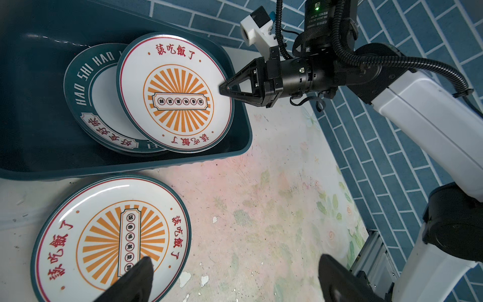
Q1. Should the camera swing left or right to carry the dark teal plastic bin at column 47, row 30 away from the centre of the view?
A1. right

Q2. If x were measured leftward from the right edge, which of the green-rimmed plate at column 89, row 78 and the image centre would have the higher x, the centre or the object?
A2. the object

